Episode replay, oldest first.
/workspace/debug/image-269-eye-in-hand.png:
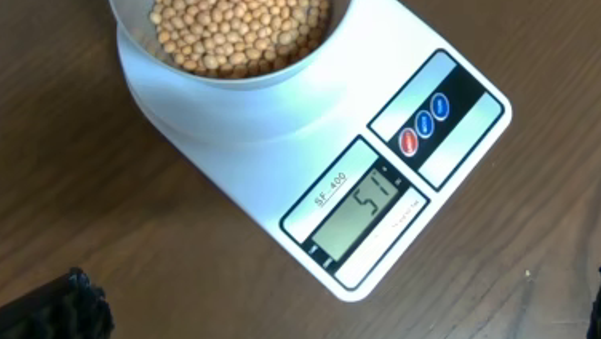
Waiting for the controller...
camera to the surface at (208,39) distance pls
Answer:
27.1 cm
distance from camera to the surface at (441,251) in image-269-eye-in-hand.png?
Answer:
30.0 cm
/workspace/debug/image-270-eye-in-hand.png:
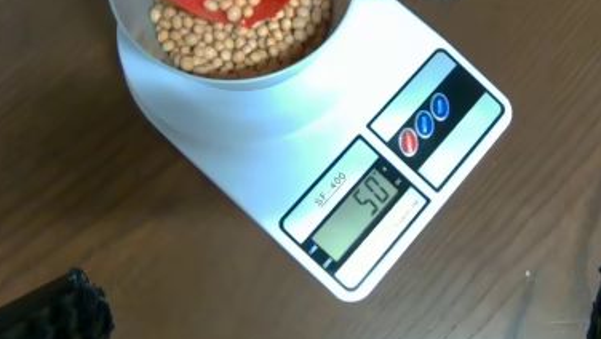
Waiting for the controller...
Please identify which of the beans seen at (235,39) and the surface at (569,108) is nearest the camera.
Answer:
The beans seen at (235,39)
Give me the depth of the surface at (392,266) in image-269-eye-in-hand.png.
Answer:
30.0 cm
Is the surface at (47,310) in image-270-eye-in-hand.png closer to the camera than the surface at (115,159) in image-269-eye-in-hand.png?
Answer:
Yes
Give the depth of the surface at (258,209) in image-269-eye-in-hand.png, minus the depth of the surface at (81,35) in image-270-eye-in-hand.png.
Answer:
-4.5 cm
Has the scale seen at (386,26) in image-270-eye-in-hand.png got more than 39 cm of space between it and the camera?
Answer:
No
